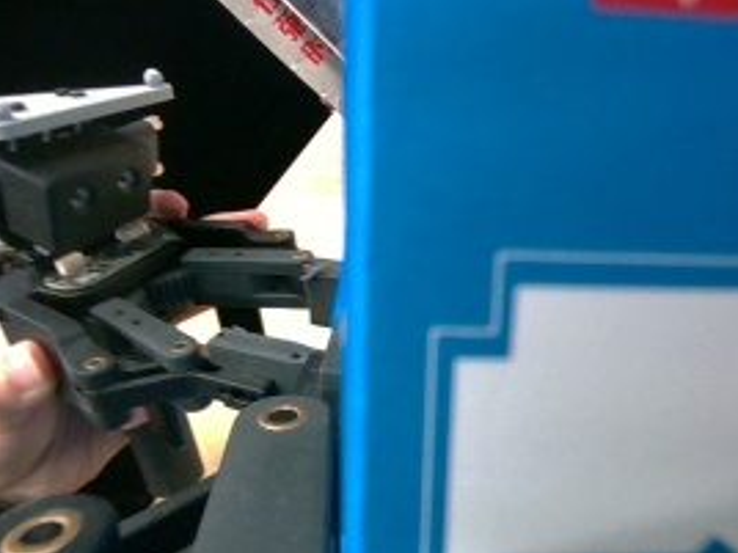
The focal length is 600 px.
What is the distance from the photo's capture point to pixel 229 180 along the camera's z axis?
4.258 ft

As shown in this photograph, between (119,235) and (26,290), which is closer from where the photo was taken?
(26,290)

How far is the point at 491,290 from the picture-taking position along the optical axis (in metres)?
0.045

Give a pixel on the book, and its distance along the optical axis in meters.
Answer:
[684,226], 0.042 meters

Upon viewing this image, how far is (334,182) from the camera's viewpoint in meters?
0.499

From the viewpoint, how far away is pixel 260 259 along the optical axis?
228 mm

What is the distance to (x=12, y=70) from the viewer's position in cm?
112.0

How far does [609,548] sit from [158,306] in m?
0.206

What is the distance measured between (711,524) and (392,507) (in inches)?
1.06

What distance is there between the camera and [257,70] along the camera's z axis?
1273 mm

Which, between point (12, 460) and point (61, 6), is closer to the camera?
point (12, 460)

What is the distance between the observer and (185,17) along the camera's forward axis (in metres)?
1.206

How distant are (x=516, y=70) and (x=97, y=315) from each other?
0.185 meters

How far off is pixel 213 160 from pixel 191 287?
3.610 feet

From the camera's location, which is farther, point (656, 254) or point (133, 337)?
point (133, 337)

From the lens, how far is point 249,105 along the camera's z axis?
1280 millimetres

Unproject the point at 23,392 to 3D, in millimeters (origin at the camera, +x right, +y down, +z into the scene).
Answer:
(-111, 38, 208)

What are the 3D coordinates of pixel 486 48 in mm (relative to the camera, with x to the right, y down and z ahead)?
(8, -16, 41)
